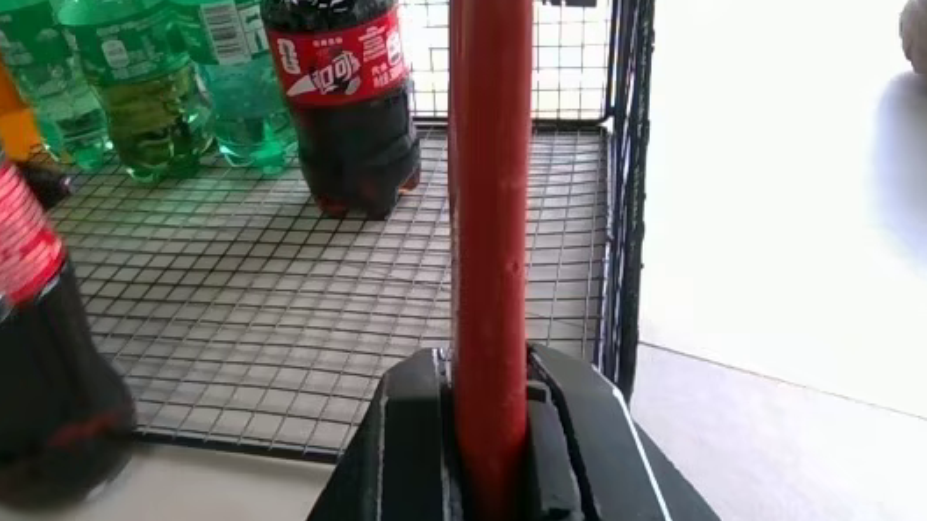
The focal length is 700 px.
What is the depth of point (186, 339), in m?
0.293
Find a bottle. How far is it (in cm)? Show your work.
Pixel: (329, 7)
Edge pixels: (273, 58), (399, 40)
Span in the image = √((399 − 273)² + (58 − 40)²) = 127 px
Physical span ≈ 5.5 cm
Distance from the camera = focal length × physical span ÷ span in the image = 700 × 5.5 ÷ 127 = 30.3 cm
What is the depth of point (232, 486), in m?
0.233
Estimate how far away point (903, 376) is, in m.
0.234
